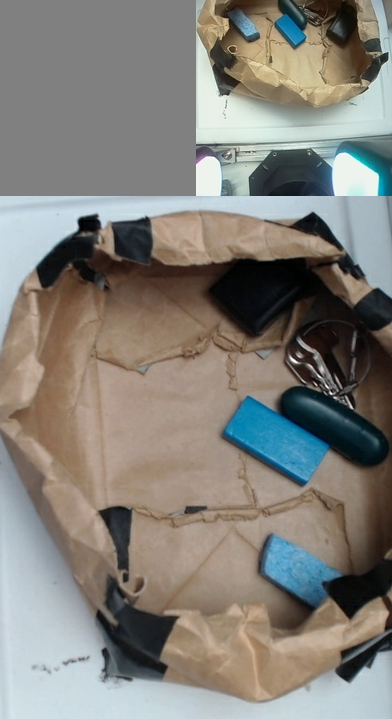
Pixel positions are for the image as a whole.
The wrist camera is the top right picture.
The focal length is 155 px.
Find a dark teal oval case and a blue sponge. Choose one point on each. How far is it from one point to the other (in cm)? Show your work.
Dark teal oval case: at (292, 4), depth ≈ 27.8 cm
Blue sponge: at (243, 24), depth ≈ 27.7 cm
Difference across the image ≈ 9.7 cm
Depth difference = 27.8 - 27.7 = 0.1 cm
Total distance = sqrt(difference across the image^2 + depth difference^2) = sqrt(9.7^2 + 0.1^2) = 9.7 cm
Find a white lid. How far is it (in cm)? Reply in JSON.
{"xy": [289, 119], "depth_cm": 29.0}
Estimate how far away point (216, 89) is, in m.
0.297
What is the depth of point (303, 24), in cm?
28.4
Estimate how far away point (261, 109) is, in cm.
29.2
